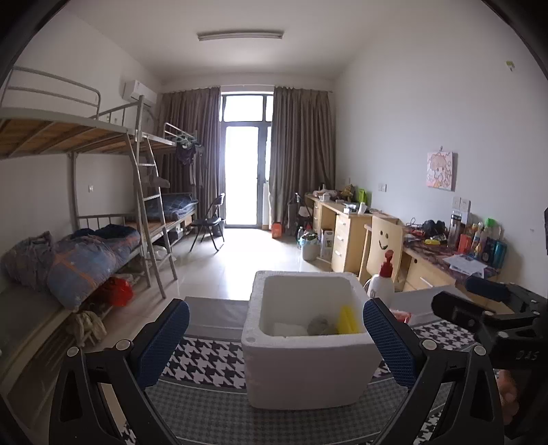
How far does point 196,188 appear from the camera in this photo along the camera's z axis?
132.37 inches

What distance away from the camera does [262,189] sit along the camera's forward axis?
376.4 cm

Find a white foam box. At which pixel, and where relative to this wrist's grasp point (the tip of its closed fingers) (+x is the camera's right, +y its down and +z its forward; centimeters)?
[308, 370], offset (3.7, 11.3, 7.2)

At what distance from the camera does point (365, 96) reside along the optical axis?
2.143 metres

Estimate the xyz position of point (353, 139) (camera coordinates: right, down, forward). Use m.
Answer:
(1.149, -1.461, 2.707)

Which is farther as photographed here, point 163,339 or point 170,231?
point 170,231

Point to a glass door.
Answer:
(241, 175)

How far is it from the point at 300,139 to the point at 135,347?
383.4 centimetres

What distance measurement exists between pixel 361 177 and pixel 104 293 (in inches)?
123.43

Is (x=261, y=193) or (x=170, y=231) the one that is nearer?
(x=170, y=231)

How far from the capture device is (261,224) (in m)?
3.908

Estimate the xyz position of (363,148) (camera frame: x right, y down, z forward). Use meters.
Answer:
(1.163, -1.195, 2.457)

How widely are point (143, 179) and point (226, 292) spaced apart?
1.316 m

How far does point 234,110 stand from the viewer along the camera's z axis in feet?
10.907

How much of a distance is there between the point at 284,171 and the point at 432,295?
3314 mm

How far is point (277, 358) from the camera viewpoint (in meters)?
0.195

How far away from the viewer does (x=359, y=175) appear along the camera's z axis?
2660 millimetres

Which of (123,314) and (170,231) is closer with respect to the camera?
(123,314)

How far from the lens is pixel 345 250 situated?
1.898 metres
